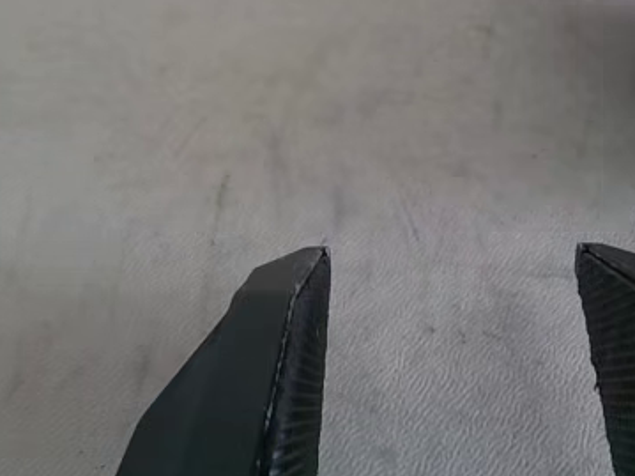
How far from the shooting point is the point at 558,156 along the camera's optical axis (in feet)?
0.48

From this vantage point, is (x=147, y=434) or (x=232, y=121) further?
(x=232, y=121)

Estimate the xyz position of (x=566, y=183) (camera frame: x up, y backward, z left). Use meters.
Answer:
(0.011, -0.141, -0.052)

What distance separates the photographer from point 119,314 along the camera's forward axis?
128 millimetres

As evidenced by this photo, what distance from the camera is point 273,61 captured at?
0.546 feet

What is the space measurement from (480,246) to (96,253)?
0.07 meters

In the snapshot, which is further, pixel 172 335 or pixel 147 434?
pixel 172 335

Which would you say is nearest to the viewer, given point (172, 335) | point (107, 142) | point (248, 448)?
point (248, 448)

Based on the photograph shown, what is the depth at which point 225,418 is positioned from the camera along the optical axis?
66 millimetres

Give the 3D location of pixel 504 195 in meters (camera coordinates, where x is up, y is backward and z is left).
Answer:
(0.009, -0.140, -0.039)

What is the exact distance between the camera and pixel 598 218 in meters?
0.14

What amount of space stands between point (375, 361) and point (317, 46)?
0.277 ft

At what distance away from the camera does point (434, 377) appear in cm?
11.7

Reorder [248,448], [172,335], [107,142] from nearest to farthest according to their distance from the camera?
[248,448] < [172,335] < [107,142]

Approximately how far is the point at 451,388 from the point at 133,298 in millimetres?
59

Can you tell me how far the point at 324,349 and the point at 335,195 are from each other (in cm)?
5.0

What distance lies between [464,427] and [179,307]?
0.179 feet

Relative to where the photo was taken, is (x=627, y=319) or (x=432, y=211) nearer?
(x=627, y=319)

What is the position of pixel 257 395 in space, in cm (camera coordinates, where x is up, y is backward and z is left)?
(-1.5, -6.7, 0.6)

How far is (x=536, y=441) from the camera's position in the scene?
0.11 m

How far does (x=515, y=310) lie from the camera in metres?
0.12

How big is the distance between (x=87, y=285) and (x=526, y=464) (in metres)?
0.08

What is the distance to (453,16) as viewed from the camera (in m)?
0.17
